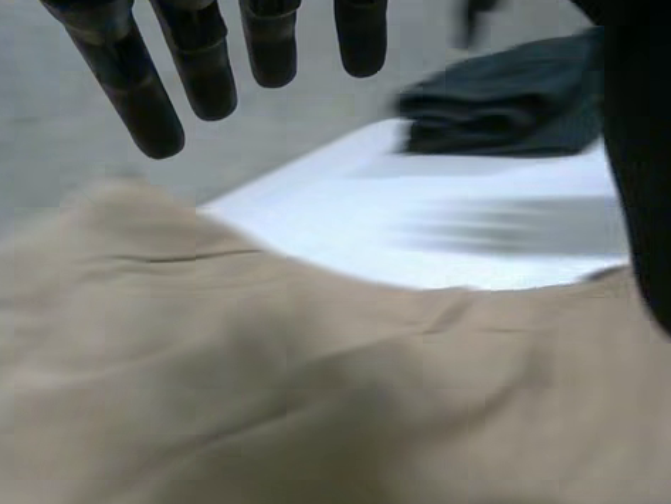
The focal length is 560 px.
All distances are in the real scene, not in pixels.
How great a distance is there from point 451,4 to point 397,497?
1.053 m

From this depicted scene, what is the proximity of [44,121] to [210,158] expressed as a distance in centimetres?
20.2

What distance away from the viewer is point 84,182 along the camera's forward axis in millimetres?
675

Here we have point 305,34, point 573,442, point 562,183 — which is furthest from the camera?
point 305,34

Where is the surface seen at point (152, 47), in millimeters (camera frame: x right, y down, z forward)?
(-223, -250, 713)

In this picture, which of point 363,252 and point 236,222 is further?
point 236,222

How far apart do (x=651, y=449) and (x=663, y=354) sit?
0.054 metres

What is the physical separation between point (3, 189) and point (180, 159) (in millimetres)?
204

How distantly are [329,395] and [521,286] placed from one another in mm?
130

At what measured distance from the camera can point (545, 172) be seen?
18.60 inches

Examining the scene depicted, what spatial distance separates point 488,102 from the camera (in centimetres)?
54.7

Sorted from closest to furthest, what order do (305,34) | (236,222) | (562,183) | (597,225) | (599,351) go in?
(599,351)
(597,225)
(562,183)
(236,222)
(305,34)

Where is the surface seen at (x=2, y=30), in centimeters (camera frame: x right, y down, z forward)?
(-34.5, -22.9, 61.5)

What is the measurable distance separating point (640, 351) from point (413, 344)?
108mm

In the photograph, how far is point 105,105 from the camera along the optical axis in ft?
2.248

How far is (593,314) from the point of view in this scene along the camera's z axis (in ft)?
0.881

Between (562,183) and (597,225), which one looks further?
(562,183)

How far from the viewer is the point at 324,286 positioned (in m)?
0.389

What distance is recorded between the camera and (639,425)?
0.203 meters

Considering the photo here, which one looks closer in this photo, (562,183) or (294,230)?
(562,183)

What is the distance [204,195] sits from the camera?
0.775 metres

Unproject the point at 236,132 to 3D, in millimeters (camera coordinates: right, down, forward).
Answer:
(-137, -165, 797)

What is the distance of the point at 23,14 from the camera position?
0.626 metres
